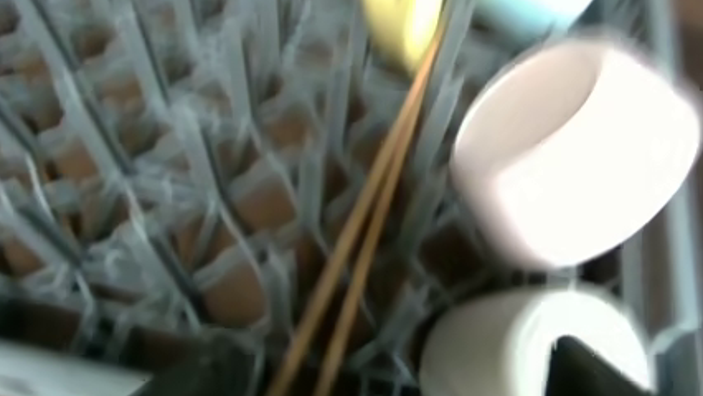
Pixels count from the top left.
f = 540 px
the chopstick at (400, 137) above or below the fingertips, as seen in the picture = above
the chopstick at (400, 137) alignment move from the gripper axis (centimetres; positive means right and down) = (0.7, 3.8)
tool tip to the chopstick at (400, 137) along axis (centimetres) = 20.4
